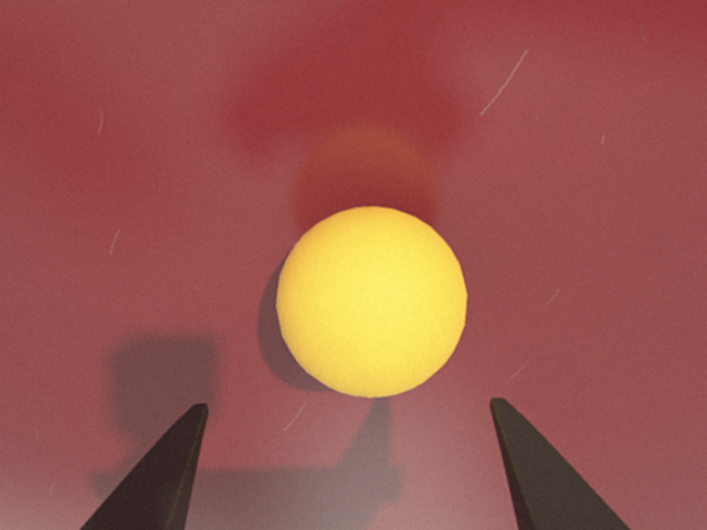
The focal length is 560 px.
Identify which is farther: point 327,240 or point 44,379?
point 44,379

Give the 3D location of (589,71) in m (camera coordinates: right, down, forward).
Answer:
(0.063, -0.052, 0.151)

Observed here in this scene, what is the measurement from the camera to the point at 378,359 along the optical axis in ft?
0.456

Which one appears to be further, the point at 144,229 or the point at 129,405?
the point at 129,405

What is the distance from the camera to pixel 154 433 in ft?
0.795

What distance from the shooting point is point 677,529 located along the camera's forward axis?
29.9cm

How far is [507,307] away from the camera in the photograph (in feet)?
0.661

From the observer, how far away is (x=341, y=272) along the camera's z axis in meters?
0.138

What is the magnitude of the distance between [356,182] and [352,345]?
0.180 ft

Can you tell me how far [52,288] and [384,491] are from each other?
175 millimetres

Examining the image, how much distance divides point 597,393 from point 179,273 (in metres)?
0.171

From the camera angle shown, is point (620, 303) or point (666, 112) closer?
point (666, 112)

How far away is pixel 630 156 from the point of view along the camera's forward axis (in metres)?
0.166

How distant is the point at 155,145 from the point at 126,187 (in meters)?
0.018

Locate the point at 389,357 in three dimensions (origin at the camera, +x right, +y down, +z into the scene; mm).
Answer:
(9, 23, 139)

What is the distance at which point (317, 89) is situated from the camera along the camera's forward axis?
0.500 ft

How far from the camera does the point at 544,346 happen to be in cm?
21.4
